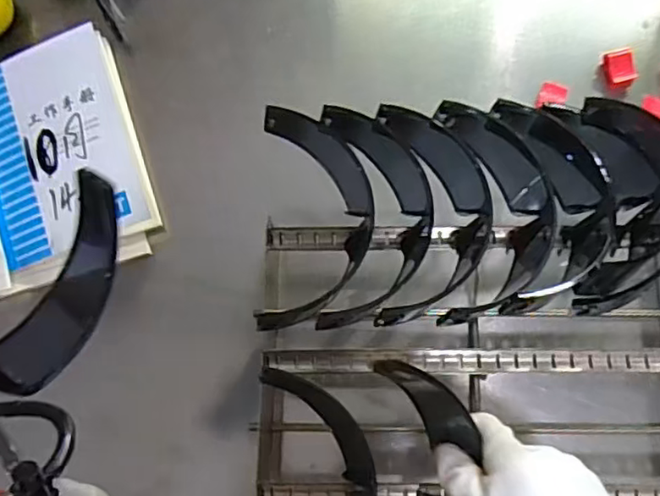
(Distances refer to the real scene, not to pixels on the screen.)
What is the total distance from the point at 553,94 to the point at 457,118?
0.450 feet

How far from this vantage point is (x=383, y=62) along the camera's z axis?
545mm

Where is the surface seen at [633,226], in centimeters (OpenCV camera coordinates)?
(20.4, -1.4, 41.7)

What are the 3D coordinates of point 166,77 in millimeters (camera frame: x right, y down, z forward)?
(-139, -143, 554)

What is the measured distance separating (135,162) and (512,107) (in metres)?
0.291

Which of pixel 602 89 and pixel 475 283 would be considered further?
pixel 602 89

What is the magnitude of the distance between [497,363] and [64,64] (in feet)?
1.334

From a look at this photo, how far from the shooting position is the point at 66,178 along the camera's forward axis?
1.657ft

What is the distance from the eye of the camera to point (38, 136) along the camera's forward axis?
0.515 metres

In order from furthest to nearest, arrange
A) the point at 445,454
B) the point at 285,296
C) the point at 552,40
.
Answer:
1. the point at 552,40
2. the point at 285,296
3. the point at 445,454

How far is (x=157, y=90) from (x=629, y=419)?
46.4 cm

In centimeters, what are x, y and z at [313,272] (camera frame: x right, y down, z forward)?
(-1.3, 2.1, 50.8)

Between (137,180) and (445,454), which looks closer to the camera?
(445,454)

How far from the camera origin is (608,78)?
1.739 ft

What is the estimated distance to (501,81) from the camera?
1.754 feet

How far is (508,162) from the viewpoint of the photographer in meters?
0.433

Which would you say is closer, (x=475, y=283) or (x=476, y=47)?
(x=475, y=283)

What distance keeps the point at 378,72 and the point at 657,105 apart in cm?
22.9

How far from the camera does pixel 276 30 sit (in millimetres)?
570

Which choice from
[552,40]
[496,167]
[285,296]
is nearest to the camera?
[496,167]

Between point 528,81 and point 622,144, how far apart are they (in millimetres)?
134

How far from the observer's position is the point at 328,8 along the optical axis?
56.7cm

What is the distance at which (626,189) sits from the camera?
42.1 cm
